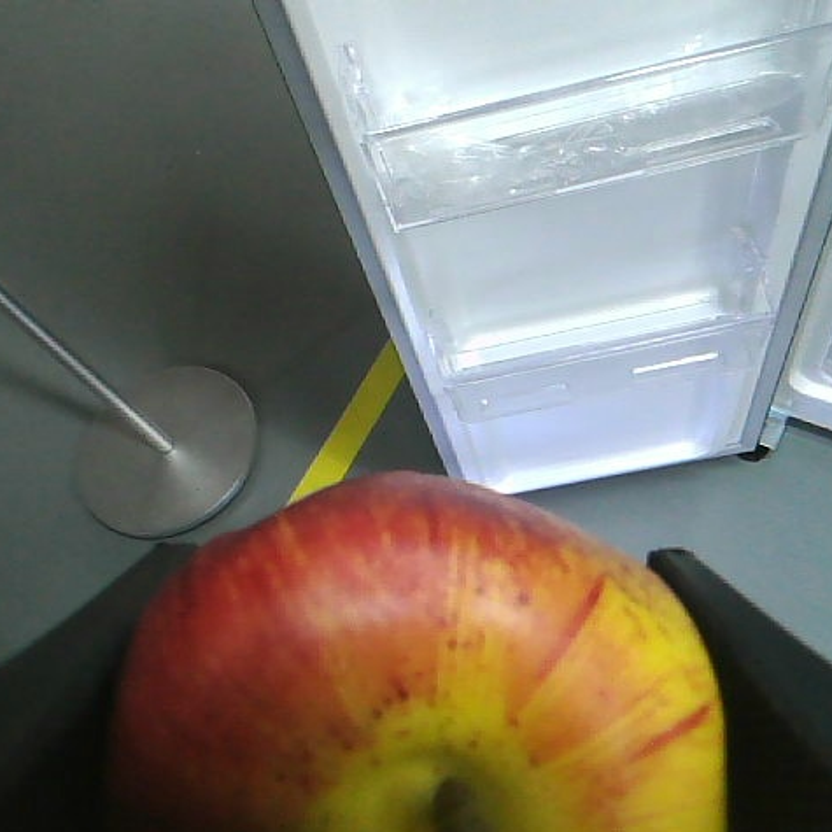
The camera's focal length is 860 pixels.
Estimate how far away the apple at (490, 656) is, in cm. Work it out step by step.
Physical size ≈ 6.1 cm
Endpoints: (126, 656), (706, 656)
Apparent size = 706 - 126 = 580 px
Distance = focal length * physical size / apparent size = 860 * 6.1 / 580 = 9.0 cm
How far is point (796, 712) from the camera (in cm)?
7.8
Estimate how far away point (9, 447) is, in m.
1.395
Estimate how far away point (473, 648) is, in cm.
8.4
